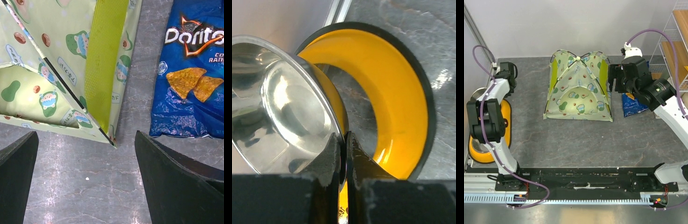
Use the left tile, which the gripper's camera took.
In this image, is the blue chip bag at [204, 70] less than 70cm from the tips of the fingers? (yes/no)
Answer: Yes
